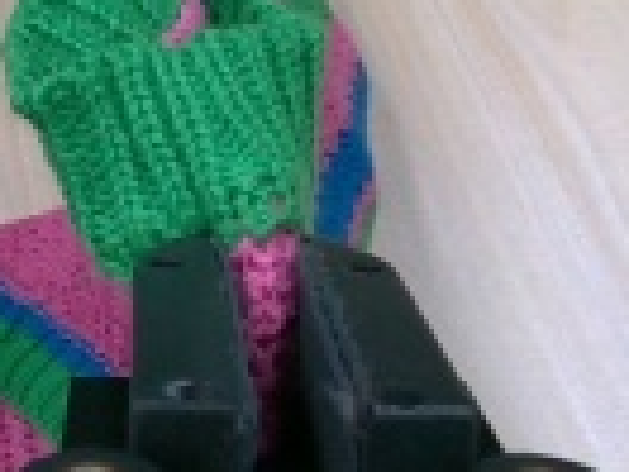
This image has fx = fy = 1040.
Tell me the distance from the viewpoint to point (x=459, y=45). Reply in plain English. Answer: It's 29.7 cm away.
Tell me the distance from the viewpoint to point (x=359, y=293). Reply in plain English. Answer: It's 9.9 cm away.
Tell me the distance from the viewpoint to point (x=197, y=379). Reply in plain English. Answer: It's 8.0 cm away.
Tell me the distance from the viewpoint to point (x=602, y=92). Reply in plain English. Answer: It's 29.0 cm away.
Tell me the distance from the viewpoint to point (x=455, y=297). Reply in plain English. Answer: It's 25.8 cm away.
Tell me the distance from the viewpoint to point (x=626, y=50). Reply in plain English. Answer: It's 29.7 cm away.
